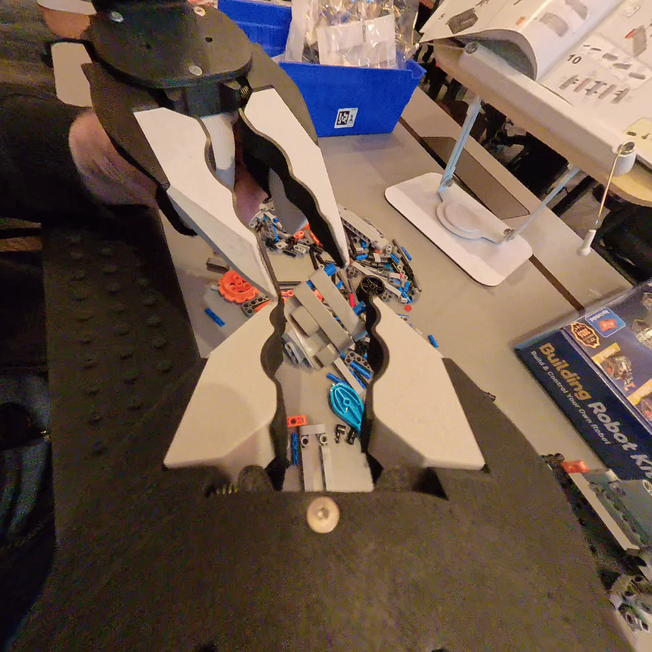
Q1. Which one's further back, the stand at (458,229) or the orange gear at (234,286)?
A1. The stand

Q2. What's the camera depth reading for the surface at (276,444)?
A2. Approximately 7.3 centimeters

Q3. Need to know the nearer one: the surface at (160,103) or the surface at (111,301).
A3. The surface at (160,103)

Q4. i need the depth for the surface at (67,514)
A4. Approximately 16.4 centimeters

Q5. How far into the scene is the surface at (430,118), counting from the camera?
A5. Approximately 63.5 centimeters

